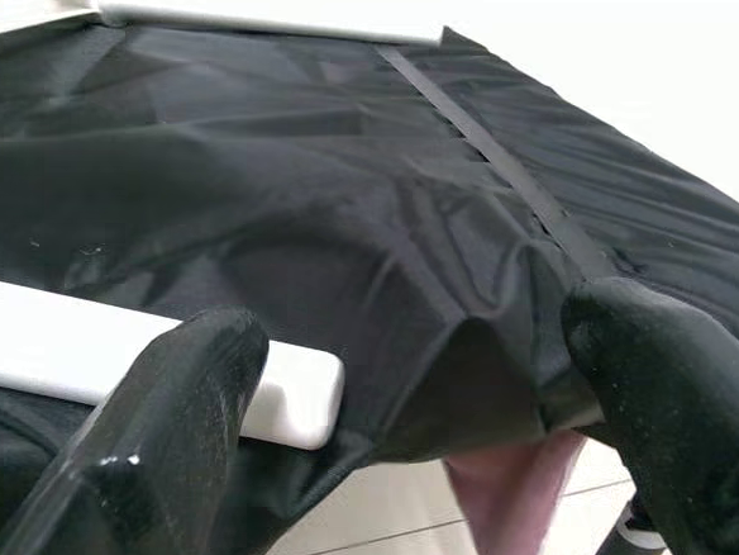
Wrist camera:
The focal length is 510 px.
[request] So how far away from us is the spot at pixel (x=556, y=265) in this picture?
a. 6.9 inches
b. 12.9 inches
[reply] a
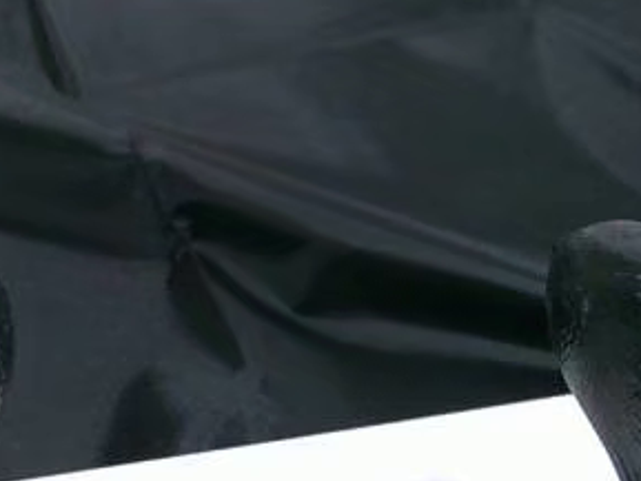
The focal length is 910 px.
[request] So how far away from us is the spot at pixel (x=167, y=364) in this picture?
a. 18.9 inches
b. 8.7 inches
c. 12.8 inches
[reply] b
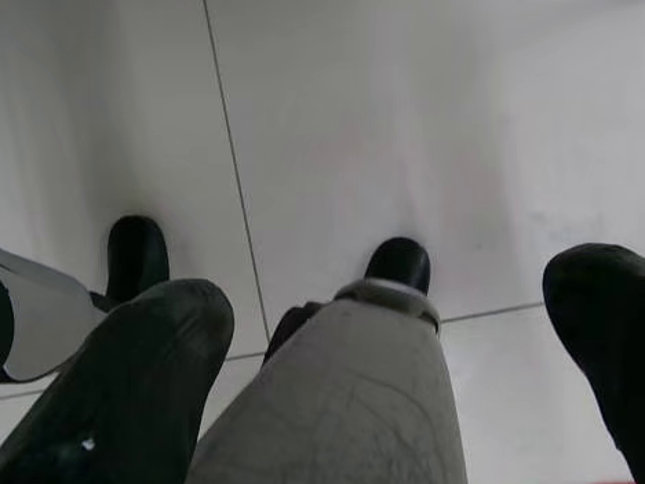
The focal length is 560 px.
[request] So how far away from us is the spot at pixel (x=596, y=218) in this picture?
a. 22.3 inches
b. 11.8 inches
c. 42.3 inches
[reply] a
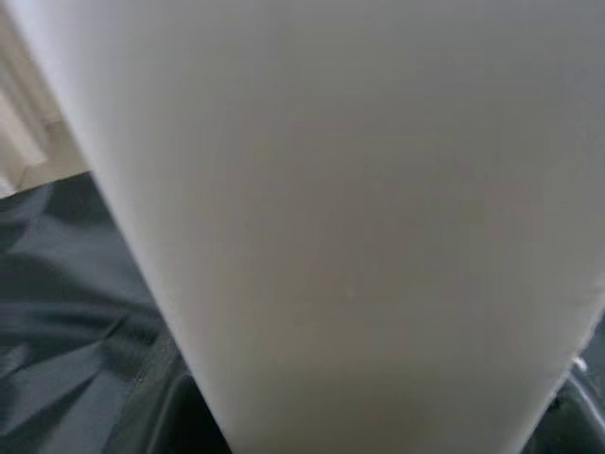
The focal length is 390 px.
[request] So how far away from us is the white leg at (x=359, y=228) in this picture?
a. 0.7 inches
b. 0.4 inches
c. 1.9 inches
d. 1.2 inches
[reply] c
